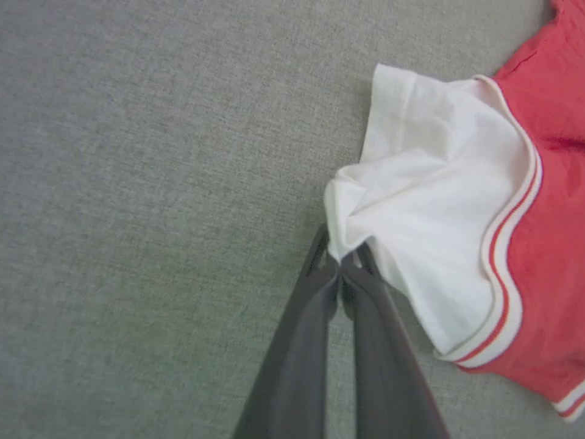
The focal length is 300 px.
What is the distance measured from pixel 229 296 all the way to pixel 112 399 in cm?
5.4

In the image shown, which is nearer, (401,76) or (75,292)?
(75,292)

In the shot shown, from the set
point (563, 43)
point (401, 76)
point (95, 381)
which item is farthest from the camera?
point (563, 43)

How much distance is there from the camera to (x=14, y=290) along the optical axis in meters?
0.116

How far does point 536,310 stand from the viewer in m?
0.141

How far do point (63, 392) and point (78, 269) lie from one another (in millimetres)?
44

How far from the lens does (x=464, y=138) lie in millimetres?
135

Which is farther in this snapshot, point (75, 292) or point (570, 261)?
point (570, 261)

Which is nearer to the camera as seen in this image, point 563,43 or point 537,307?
point 537,307

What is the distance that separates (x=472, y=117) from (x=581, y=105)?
0.125m

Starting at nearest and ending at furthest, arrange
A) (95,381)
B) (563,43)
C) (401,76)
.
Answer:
(95,381) → (401,76) → (563,43)

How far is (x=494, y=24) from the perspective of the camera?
190 mm

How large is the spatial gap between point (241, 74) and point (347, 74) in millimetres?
55

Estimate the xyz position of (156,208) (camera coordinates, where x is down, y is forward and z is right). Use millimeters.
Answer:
(-4, 125, -54)

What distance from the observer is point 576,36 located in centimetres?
20.6

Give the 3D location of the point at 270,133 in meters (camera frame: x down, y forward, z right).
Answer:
(-0.040, 0.139, -0.010)

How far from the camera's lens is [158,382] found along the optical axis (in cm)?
12.0

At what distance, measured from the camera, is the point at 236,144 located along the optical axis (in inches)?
5.31

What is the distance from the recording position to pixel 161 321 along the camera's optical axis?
12.2 cm

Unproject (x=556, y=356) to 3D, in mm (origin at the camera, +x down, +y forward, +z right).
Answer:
(74, 143, 141)

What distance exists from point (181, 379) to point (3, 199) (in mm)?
95

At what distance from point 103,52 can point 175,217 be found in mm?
81

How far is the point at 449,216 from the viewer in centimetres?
13.0
